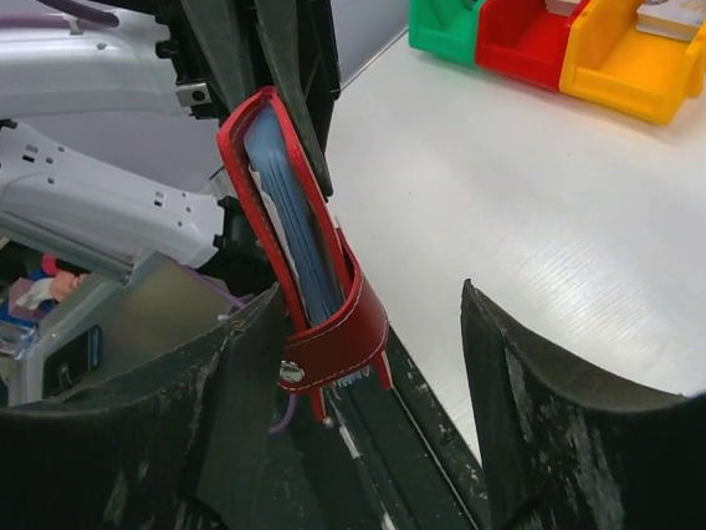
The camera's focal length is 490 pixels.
the red cover located at (330,350) left/right of gripper: left
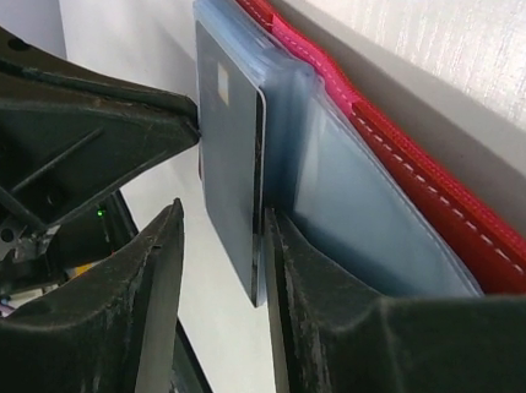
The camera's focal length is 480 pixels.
the card holder located at (325,179) left/right of gripper: right
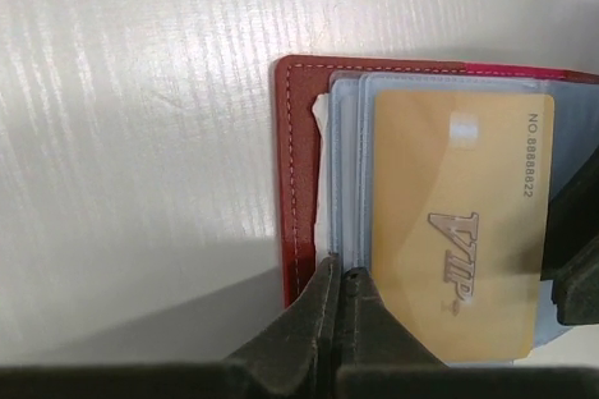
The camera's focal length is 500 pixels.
the red cover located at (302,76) left/right of gripper: left
